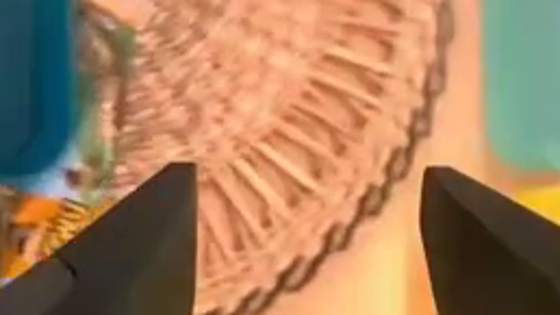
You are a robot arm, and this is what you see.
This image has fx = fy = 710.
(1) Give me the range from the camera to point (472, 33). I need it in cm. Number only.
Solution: 37.2
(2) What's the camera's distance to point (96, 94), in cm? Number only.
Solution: 26.3
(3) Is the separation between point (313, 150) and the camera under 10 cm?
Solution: no
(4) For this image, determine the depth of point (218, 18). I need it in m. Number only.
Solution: 0.310
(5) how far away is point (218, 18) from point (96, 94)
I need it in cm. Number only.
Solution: 7.4
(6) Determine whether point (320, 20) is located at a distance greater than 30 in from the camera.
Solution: no
